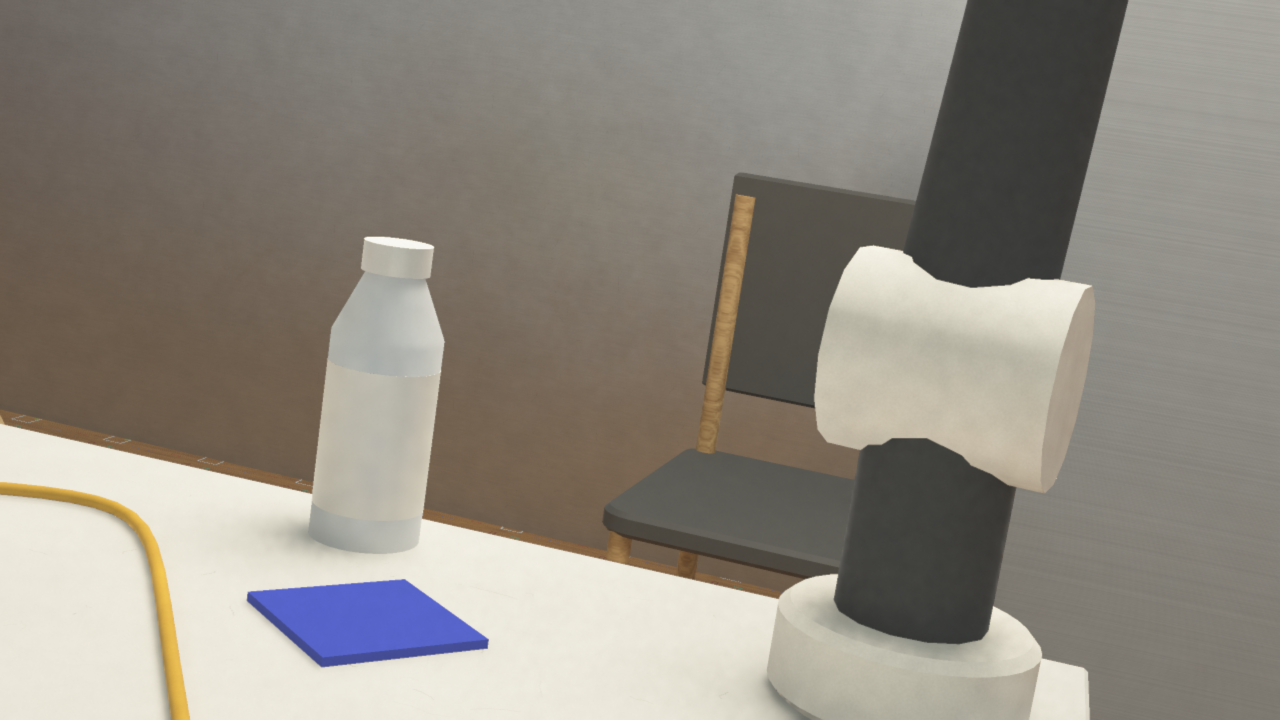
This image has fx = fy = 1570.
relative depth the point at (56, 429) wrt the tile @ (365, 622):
294.0 cm
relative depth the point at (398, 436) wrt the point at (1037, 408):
14.6 cm
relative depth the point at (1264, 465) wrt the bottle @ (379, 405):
138.9 cm
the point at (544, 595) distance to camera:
66.2 cm
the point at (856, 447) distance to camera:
58.6 cm
